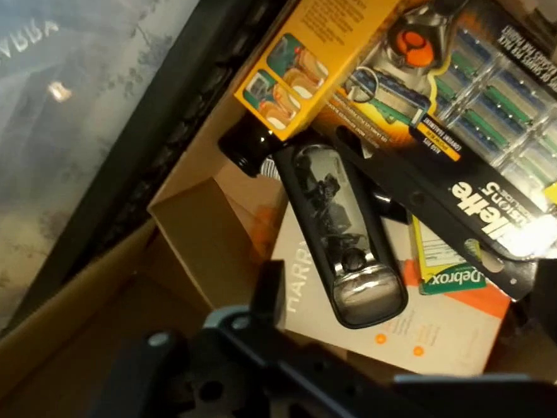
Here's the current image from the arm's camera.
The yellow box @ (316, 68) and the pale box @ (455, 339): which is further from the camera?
My answer is the pale box.
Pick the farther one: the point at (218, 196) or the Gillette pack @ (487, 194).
My answer is the point at (218, 196).
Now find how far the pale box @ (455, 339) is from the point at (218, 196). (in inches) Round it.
Looks like 9 inches.
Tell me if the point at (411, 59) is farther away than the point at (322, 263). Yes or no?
no
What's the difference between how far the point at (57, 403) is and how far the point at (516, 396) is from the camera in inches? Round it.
About 8 inches further away.
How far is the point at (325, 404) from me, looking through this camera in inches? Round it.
3 inches or so.
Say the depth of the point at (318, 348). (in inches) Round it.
It's roughly 4 inches from the lens.
